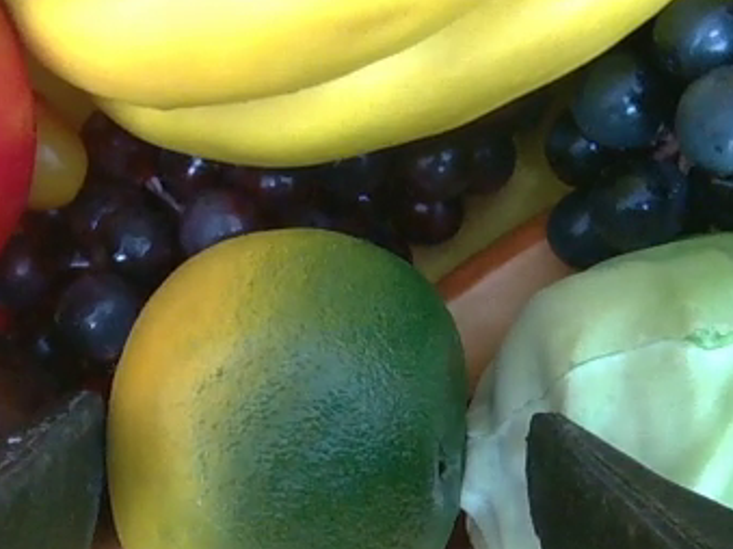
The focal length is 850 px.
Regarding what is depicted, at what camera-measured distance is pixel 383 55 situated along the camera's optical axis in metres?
0.137

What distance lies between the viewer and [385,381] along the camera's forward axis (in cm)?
12.7

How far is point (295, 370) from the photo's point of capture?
4.86 inches

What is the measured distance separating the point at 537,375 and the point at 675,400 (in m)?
0.026

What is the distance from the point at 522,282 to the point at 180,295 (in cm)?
9.1

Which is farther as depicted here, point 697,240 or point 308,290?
point 697,240

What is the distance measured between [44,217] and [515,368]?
0.110 meters

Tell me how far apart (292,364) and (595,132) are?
0.081 meters

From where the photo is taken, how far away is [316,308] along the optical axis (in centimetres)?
12.9

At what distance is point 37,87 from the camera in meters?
0.166

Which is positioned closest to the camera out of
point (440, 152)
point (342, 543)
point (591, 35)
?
point (342, 543)

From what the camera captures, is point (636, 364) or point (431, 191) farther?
point (431, 191)

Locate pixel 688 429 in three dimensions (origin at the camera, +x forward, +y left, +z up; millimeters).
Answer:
(129, -49, -23)

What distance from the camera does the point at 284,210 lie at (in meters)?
0.186

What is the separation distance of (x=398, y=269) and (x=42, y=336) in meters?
0.091

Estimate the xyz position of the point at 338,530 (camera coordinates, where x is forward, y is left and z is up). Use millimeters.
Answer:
(122, 4, -38)

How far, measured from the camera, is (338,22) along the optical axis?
0.124 meters

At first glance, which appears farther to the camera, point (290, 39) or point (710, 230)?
point (710, 230)

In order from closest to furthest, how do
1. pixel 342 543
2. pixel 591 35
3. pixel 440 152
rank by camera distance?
1. pixel 342 543
2. pixel 591 35
3. pixel 440 152

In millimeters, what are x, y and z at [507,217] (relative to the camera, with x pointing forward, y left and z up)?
(214, -35, 14)

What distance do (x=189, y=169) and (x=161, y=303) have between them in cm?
5.5

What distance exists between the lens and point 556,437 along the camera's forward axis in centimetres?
13.3

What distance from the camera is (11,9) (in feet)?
0.440
